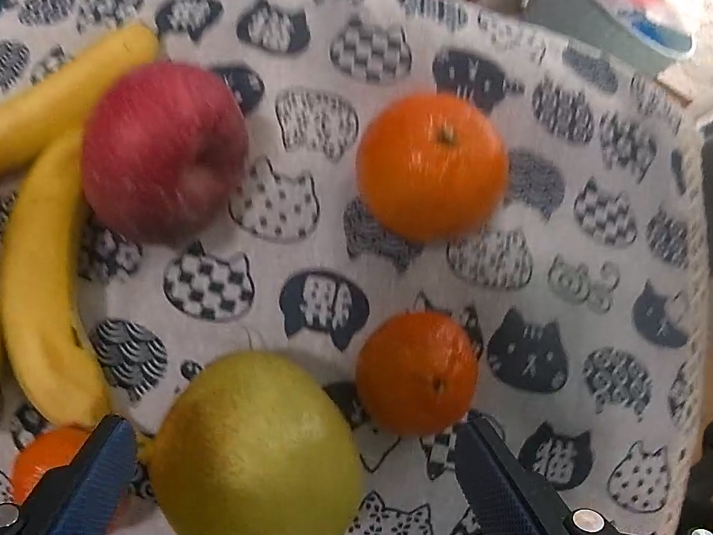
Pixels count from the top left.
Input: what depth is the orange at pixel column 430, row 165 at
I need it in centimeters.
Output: The depth is 16.0 centimeters.
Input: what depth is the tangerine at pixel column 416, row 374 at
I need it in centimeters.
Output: The depth is 15.4 centimeters.
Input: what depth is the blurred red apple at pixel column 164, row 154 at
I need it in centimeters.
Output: The depth is 14.7 centimeters.
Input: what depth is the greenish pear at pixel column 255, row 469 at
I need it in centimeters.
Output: The depth is 12.5 centimeters.
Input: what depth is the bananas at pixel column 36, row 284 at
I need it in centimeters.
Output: The depth is 16.4 centimeters.
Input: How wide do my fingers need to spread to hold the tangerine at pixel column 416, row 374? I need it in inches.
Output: It measures about 1.8 inches.
